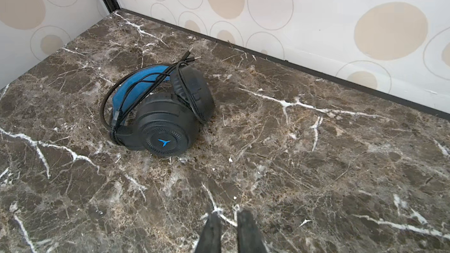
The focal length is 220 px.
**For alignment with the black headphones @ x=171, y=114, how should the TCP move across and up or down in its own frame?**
Left by 81 mm, then down by 70 mm

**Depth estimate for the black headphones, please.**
310 mm

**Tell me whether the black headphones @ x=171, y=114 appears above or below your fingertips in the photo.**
Above

